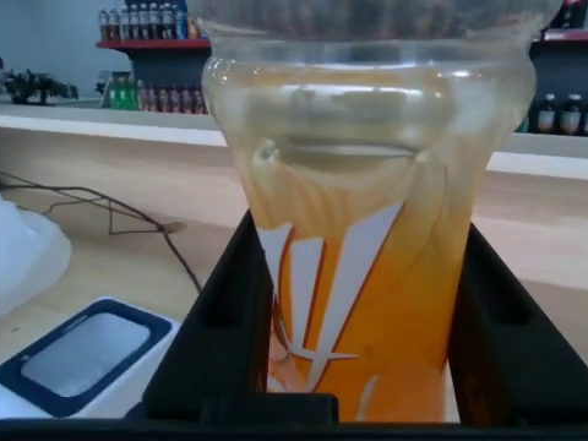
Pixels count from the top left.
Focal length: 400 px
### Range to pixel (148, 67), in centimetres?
219.7cm

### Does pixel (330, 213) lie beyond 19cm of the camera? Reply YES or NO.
NO

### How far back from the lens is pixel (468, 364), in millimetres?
81mm

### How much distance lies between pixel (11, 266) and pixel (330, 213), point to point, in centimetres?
44.8cm

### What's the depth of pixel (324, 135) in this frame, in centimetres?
7.3cm

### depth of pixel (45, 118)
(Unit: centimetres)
62.2cm

